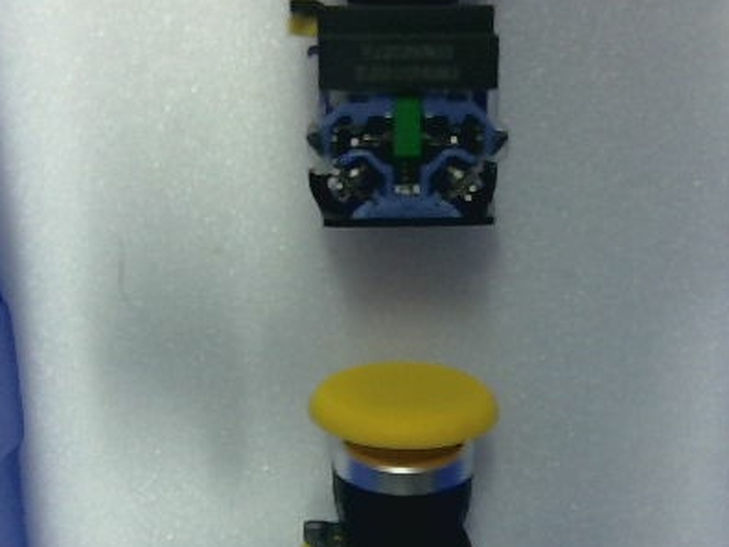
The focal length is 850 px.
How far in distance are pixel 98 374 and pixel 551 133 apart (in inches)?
4.47

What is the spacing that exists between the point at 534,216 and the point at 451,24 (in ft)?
0.177

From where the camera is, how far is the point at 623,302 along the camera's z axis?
0.629 ft

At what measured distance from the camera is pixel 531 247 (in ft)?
0.622

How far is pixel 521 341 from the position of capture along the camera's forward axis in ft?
0.635

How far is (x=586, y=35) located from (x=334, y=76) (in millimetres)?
62

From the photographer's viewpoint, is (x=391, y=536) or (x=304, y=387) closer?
(x=391, y=536)

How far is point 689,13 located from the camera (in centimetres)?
18.1

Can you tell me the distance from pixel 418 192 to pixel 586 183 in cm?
4.9

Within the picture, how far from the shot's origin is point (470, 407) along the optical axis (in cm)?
17.7

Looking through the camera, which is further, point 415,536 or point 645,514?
point 645,514

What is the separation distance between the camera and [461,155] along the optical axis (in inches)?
6.16

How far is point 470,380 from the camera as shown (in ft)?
0.620

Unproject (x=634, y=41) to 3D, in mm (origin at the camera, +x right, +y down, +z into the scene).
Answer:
(57, -49, 182)

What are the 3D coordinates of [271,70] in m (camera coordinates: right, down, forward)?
(-0.020, -0.043, 0.182)

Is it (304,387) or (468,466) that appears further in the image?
(304,387)

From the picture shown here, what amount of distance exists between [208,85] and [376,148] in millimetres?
46

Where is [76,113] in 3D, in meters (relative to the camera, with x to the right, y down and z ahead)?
(-0.061, -0.034, 0.182)

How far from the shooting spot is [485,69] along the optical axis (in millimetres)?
151

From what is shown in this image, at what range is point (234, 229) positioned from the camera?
187 millimetres

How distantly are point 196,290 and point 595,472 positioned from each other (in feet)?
0.334
